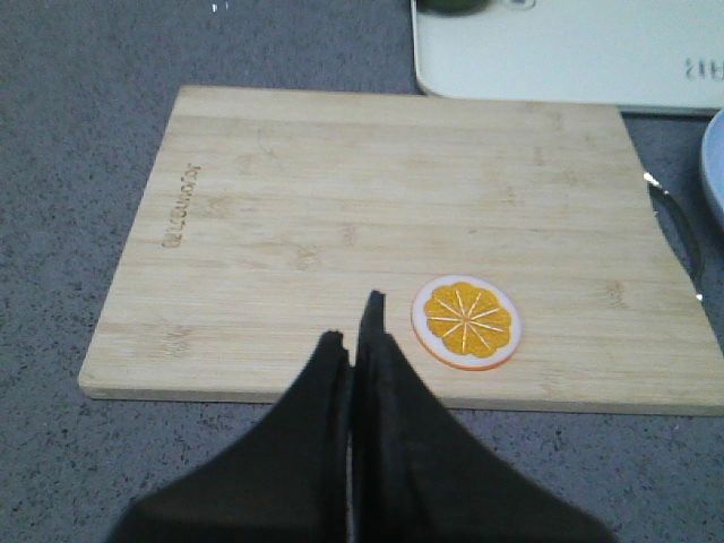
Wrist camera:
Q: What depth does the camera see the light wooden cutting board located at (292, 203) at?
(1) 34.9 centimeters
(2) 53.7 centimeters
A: (1)
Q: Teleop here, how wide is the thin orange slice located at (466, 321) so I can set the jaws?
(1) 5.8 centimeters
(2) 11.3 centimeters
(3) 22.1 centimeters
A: (1)
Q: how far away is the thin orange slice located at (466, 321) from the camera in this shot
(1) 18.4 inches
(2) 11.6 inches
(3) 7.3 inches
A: (2)
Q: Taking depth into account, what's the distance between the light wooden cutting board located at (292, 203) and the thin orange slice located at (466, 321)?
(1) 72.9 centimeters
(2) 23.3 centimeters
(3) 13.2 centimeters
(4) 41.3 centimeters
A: (3)
